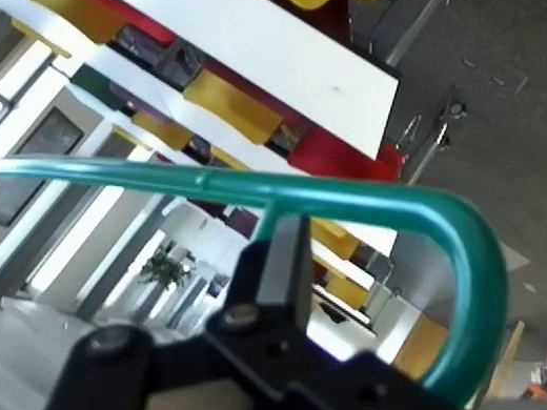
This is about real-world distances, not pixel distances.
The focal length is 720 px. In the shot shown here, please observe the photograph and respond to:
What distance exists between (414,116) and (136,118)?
2.330 metres

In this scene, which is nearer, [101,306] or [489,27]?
[489,27]

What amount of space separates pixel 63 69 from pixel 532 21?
4.903 meters

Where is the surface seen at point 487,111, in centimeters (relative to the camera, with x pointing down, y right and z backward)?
(-43.9, 101.3, -328.3)

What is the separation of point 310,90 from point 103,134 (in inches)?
209.15

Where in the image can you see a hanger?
(371, 197)

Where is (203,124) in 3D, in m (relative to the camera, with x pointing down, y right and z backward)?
(-0.426, -0.354, -3.816)

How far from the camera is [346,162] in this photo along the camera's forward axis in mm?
3286

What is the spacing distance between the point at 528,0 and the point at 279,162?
1545 mm

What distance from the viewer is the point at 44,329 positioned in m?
7.331

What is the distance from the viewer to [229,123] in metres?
3.396

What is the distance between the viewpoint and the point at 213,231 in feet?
27.270

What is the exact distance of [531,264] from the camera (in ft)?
16.359

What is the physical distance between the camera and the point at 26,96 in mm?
6460

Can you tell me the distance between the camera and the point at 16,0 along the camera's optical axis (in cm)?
389.1

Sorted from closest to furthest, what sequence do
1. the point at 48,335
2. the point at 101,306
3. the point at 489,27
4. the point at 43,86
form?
1. the point at 489,27
2. the point at 43,86
3. the point at 48,335
4. the point at 101,306

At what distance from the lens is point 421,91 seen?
3.570m

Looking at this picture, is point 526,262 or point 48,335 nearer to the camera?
point 526,262
